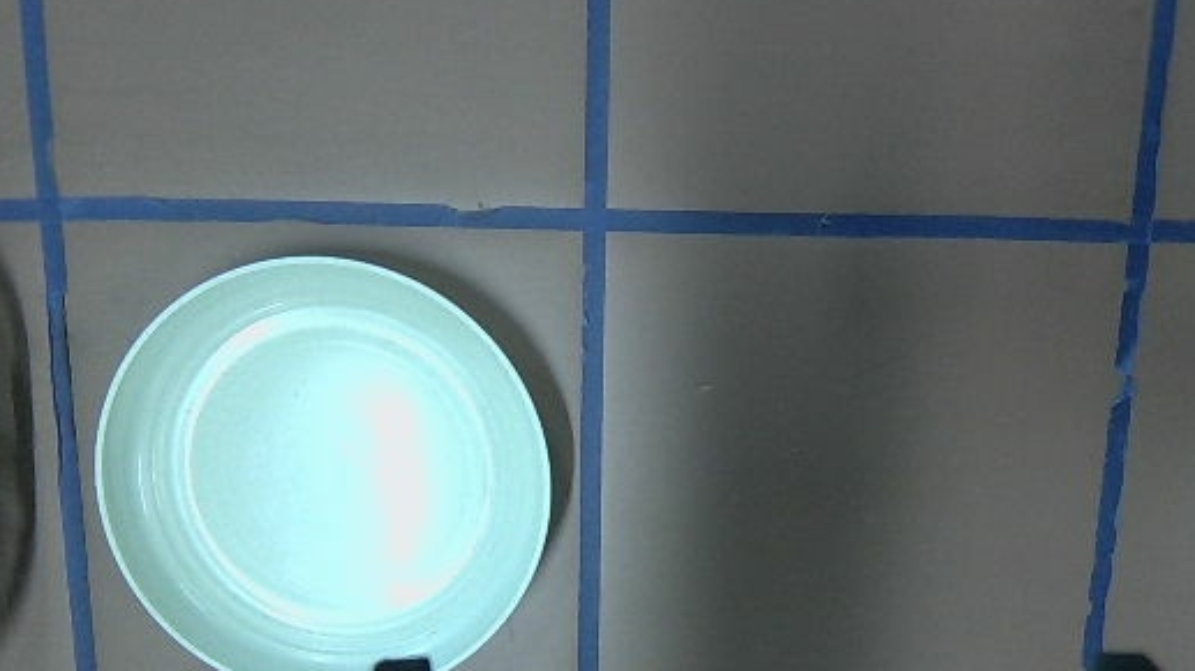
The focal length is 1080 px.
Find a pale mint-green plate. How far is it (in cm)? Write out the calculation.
Position in the image: (324, 477)
Opposite edges: (106, 534), (534, 417)
Size in pixels = √((534 - 106)² + (534 - 417)²) = 444 px
Physical size ≈ 19.8 cm
Depth = focal length × physical size / size in pixels = 1080 × 19.8 / 444 = 48.2 cm
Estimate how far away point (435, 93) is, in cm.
46.2
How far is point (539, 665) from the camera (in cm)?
51.3
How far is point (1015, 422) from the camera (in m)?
0.490
